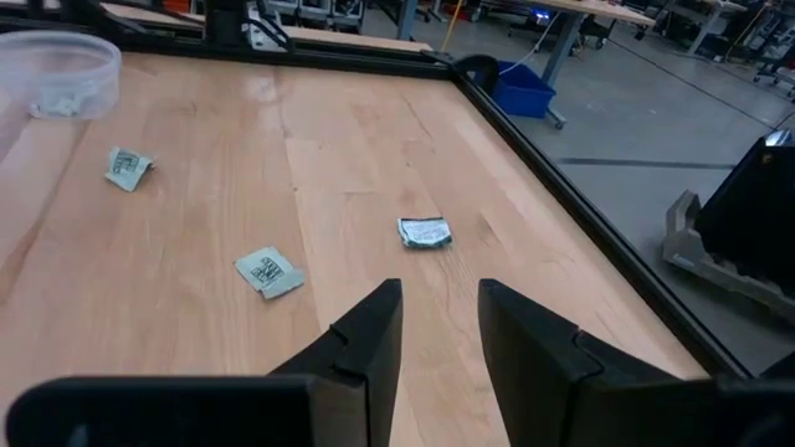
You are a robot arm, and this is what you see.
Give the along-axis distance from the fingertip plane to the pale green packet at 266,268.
177 mm
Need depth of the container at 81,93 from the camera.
384 mm
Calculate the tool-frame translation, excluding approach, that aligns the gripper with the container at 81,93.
Left 319 mm; up 42 mm
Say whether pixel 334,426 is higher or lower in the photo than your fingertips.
Lower
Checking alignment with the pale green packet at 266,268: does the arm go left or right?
Left
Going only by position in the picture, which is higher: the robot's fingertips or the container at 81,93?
The container at 81,93
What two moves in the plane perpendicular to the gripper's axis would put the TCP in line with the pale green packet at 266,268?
Left 112 mm; down 81 mm
